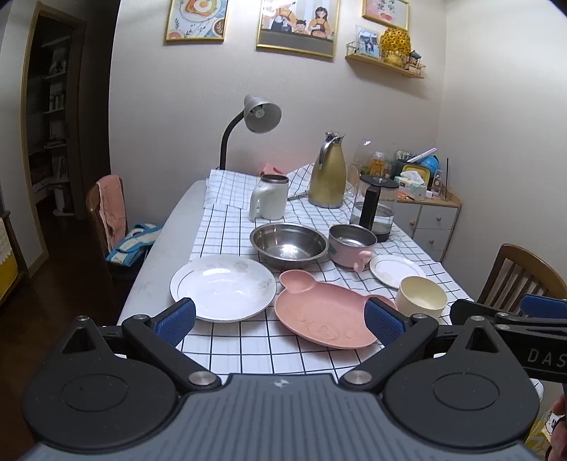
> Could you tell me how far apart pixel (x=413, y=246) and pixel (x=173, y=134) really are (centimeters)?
About 116.5 centimeters, straight-line.
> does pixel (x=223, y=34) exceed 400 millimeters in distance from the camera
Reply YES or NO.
YES
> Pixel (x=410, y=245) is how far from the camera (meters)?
It's about 0.776 meters away.
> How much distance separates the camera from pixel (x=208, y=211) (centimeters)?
Close to 86.8 centimeters.
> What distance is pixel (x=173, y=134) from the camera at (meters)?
It's roughly 1.167 meters from the lens.
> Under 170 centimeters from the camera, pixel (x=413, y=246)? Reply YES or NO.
YES
